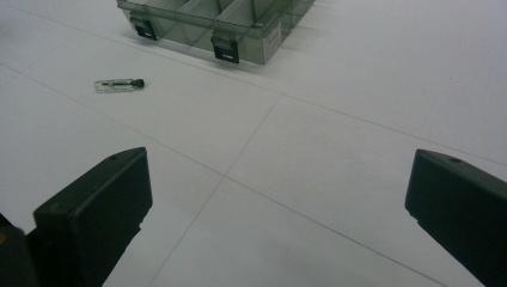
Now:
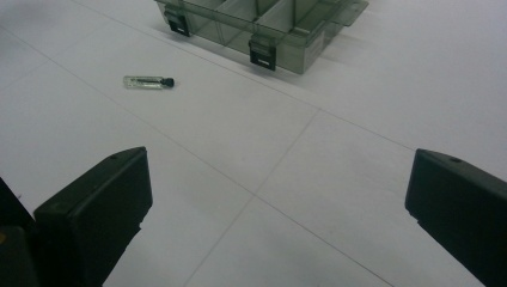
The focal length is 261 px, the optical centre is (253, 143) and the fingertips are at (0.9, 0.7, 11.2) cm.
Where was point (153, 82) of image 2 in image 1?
[123, 84]
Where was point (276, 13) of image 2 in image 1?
[236, 10]
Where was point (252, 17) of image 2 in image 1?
[214, 15]
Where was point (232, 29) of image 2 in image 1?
[197, 29]
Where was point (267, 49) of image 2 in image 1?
[228, 43]
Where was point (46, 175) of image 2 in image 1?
[23, 182]
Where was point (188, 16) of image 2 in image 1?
[153, 20]
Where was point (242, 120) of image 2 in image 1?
[210, 111]
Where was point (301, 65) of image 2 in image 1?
[262, 55]
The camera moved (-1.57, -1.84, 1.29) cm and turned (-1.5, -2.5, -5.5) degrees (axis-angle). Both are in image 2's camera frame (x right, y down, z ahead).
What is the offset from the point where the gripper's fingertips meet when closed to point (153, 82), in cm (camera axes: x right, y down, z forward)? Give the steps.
Same point in image 1: (123, 84)
Lens distortion: small
Corrected for the turn = (123, 84) rotated by (1.5, 2.5, 5.5) degrees = (143, 67)
Disparity in y = 67 - 82 = -15 px
Pixels from centre = 67 - 143 = -76 px
Depth = (focal length × move down - pixels from centre × move ahead) / disparity = (261 × (-1.84) - (-76) × 1.29) / (-15) = (-480.24 - (-98.04)) / (-15) = -382.2 / (-15) = 25.5 cm
Right of the camera = (x - centre x) × depth / focal length = (153 - 253) × 25.5 / 261 = -9.8 cm
Down from the camera = (y - centre y) × depth / focal length = (82 - 143) × 25.5 / 261 = -6.0 cm
Offset = (right, down, depth) - fingertips = (-9.8, -6.0, 25.5) - (0.9, 0.7, 11.2) = (-10.7, -6.7, 14.3) cm
Between the fingers? no
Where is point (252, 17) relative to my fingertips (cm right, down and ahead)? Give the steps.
Same point in image 1: (214, 15)
Lens distortion: small, but the parallax is too slight for a reliable depth
Depth ≈ 29.4 cm
Right of the camera ≈ 0.0 cm
Down from the camera ≈ -14.3 cm
Offset = (right, down, depth) - fingertips = (0.0, -14.3, 29.4) - (0.9, 0.7, 11.2) = (-0.9, -15.0, 18.2) cm
Between the fingers? no
